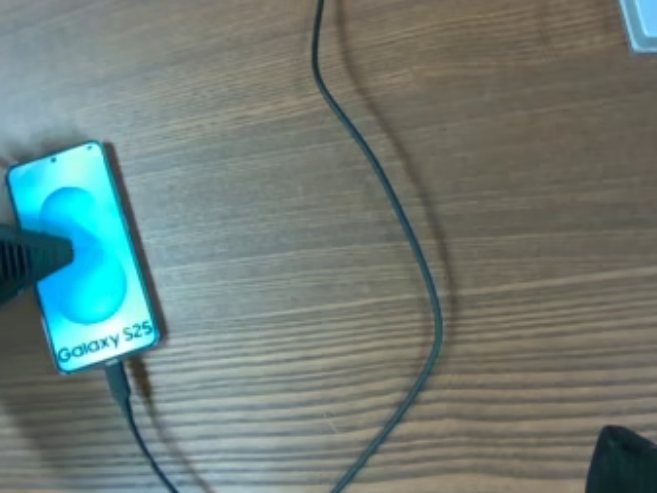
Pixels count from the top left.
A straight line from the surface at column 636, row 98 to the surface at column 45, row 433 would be forty-two centimetres long.
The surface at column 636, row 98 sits thirty-four centimetres from the camera.
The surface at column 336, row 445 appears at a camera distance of thirty-eight centimetres.
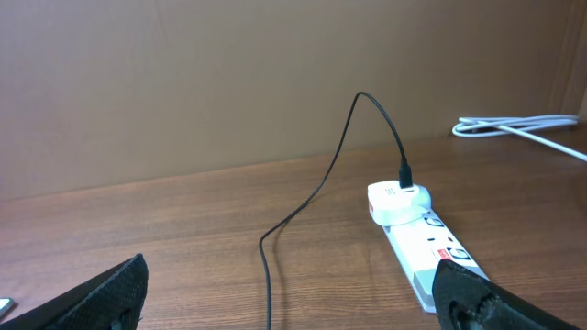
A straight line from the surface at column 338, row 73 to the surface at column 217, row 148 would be twenty-nine centimetres long.
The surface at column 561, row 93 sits fifty-seven centimetres from the camera.
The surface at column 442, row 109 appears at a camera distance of fifty-nine centimetres.
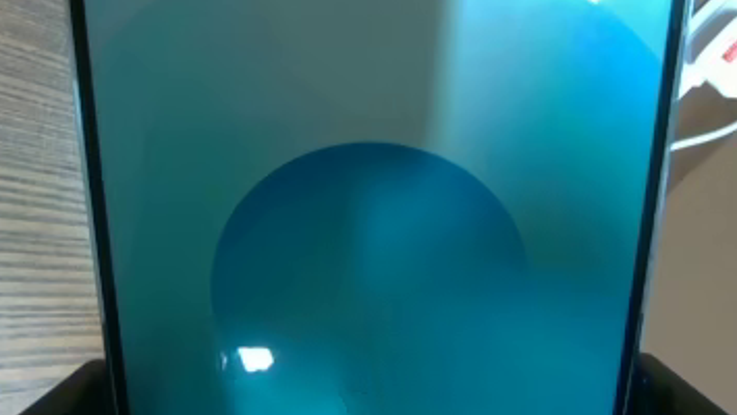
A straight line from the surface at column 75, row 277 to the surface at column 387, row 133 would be twenty-five centimetres long.
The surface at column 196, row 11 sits seven centimetres from the camera.
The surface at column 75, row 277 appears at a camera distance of twenty-nine centimetres.
